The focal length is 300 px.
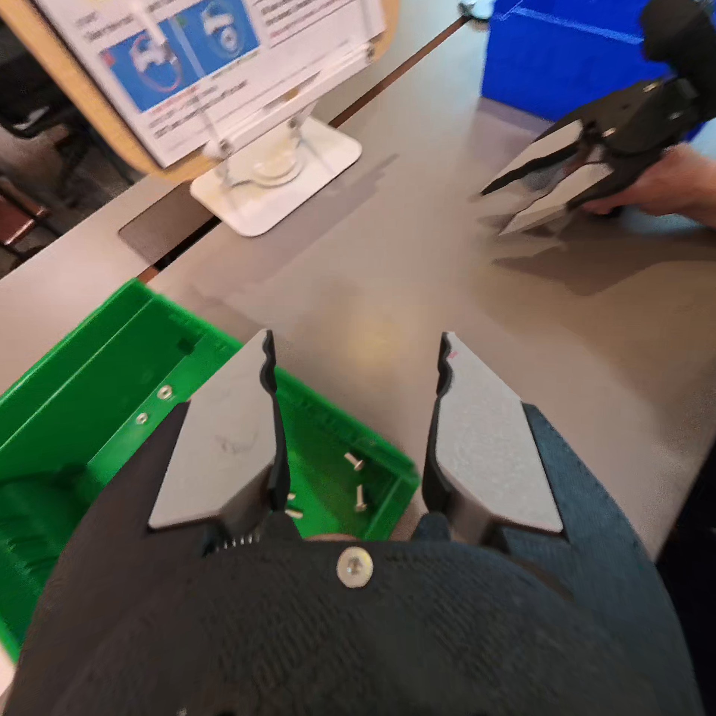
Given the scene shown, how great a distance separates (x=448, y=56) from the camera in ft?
1.71

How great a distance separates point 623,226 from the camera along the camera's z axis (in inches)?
14.12

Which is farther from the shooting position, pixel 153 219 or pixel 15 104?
pixel 15 104

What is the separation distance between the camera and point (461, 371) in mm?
103

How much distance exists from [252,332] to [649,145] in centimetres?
41.1

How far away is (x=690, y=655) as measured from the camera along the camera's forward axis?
0.977ft

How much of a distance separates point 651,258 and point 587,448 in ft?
0.79

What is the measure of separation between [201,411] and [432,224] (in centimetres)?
38.1

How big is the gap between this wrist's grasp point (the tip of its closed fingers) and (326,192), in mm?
352

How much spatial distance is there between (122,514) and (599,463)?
1.114 ft

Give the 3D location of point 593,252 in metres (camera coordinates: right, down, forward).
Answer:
(0.274, -0.122, 0.349)

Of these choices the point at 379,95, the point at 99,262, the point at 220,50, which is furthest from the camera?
the point at 379,95

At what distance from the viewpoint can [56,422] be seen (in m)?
0.26

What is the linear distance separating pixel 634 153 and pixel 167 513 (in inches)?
15.95

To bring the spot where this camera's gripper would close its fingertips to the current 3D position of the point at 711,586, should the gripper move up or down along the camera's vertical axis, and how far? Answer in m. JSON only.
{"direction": "down", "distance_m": 0.241}

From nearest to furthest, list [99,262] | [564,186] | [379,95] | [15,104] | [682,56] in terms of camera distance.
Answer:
[682,56]
[564,186]
[99,262]
[379,95]
[15,104]

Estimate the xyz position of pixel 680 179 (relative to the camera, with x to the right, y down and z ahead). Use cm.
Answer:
(31.4, -17.4, 29.2)

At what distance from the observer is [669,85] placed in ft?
0.83

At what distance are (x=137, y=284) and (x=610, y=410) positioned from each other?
44.5 centimetres

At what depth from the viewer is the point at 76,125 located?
1573 mm

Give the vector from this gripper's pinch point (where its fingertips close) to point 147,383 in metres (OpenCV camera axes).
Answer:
(-0.223, 0.042, 0.166)

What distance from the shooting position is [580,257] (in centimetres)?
34.8

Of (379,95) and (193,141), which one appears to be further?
(379,95)

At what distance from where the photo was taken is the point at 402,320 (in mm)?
338

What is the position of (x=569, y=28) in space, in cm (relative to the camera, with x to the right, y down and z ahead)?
(24.6, -38.3, 35.0)

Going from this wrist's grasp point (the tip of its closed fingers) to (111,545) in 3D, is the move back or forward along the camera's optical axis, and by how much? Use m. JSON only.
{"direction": "back", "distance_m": 0.097}

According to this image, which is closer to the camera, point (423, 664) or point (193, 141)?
point (423, 664)
